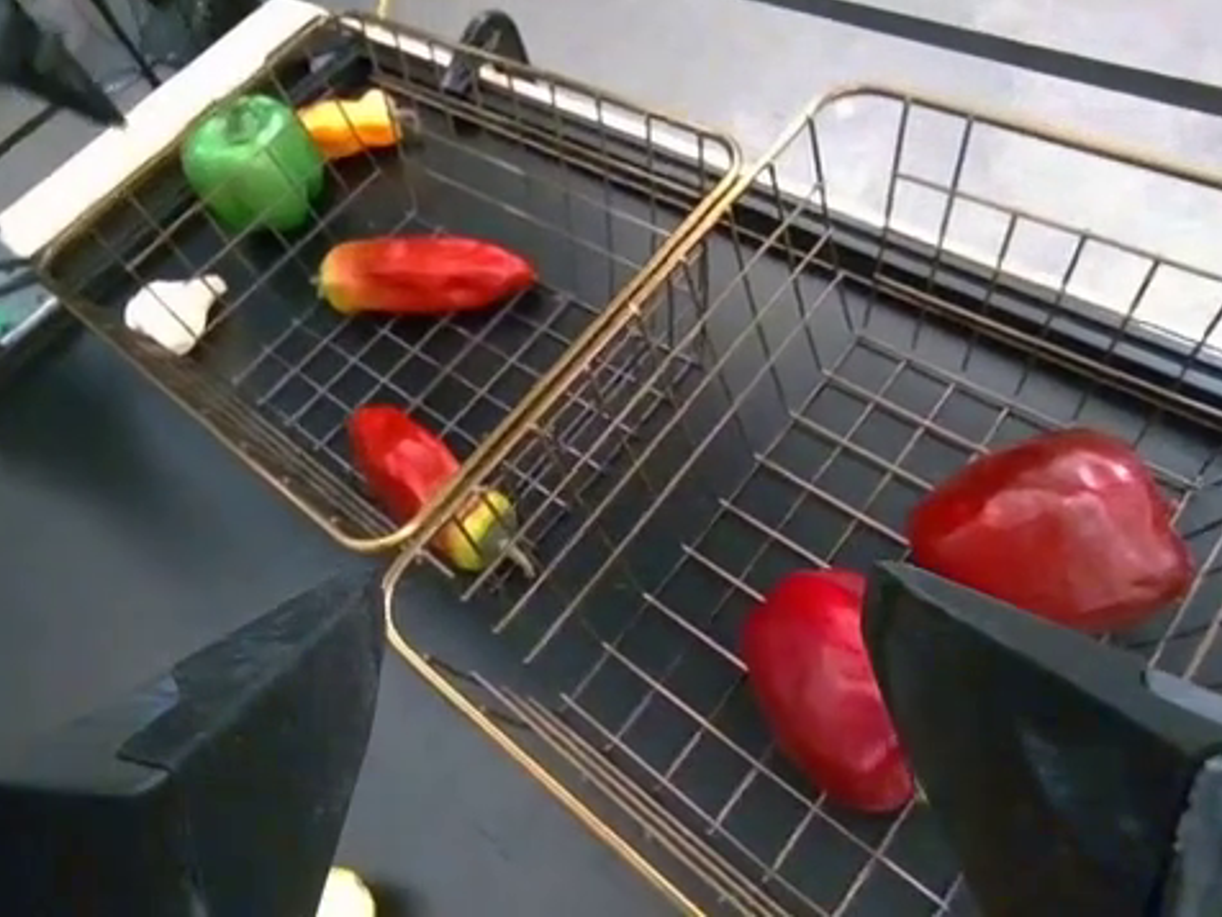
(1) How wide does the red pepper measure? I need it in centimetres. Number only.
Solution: 4.6
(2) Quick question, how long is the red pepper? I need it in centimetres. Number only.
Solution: 12.8
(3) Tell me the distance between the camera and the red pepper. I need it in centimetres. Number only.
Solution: 47.1
